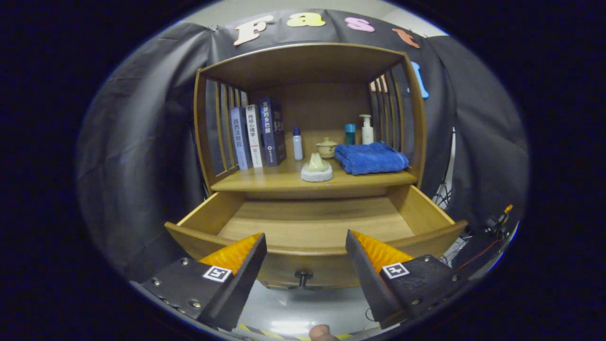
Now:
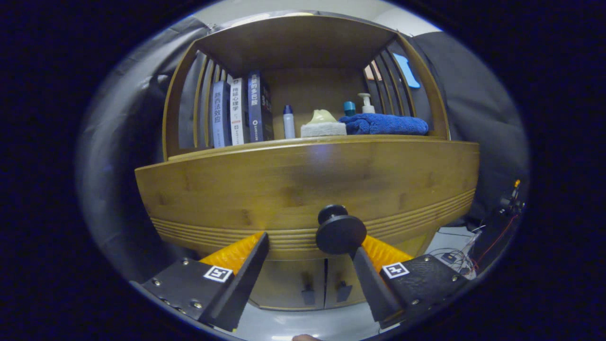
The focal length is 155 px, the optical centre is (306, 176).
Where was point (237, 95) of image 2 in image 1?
[253, 122]
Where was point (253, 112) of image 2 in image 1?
[267, 138]
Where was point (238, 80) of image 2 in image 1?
[252, 107]
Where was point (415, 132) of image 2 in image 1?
[393, 171]
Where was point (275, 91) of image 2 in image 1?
[286, 108]
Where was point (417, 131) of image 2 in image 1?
[394, 170]
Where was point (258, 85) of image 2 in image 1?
[269, 113]
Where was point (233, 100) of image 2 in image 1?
[250, 127]
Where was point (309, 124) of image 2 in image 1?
[306, 171]
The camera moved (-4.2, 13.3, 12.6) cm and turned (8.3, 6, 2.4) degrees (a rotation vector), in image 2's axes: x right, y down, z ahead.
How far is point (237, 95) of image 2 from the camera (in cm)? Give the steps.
Same point in image 1: (253, 122)
Lens distortion: too large to triangulate
Depth ≈ 35.7 cm
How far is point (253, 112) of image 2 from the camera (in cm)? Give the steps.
Same point in image 1: (267, 138)
Lens distortion: too large to triangulate
Depth ≈ 37.1 cm
